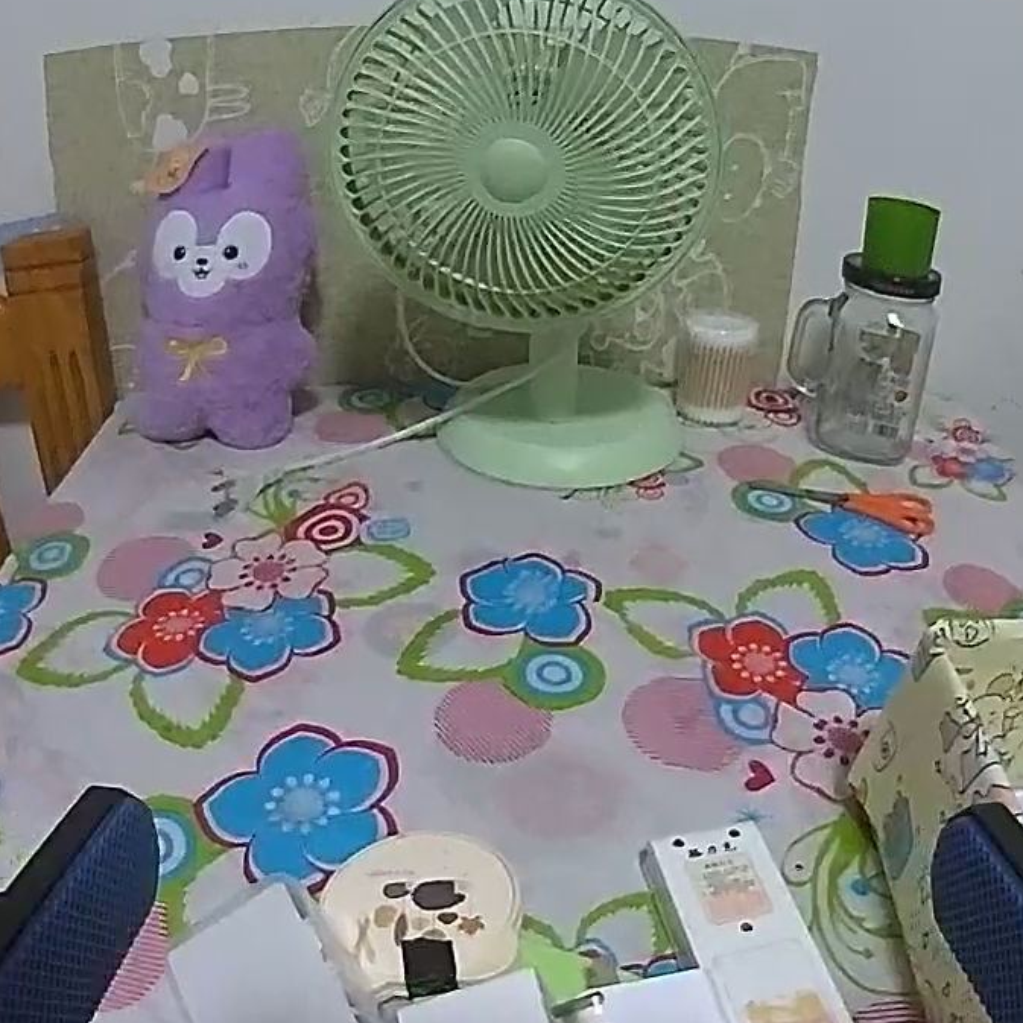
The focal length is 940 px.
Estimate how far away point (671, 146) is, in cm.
46.4
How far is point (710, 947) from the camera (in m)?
0.29
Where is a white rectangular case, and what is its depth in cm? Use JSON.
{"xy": [748, 950], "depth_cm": 29.2}
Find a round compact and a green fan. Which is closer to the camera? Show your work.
Round compact: pixel (423, 909), depth ~ 31.4 cm
Green fan: pixel (529, 228), depth ~ 48.2 cm
Depths: 31.4 < 48.2
Closer: round compact
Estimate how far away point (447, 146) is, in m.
0.46
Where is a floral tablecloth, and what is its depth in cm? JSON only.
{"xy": [467, 713], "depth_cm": 42.3}
